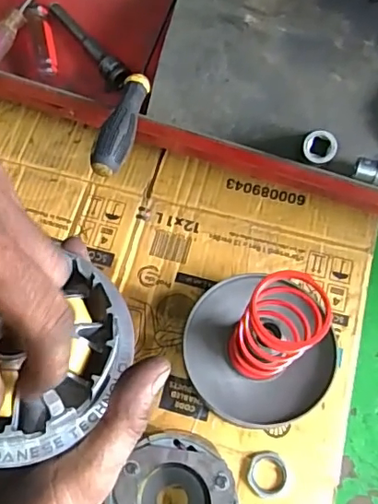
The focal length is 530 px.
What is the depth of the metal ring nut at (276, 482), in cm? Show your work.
Opposite edges: (266, 451), (266, 499)
Physical size ≈ 4.4 cm
Size in pixels = 499 − 451 = 48 px
Depth = focal length × physical size ÷ size in pixels = 530 × 4.4 ÷ 48 = 48.6 cm
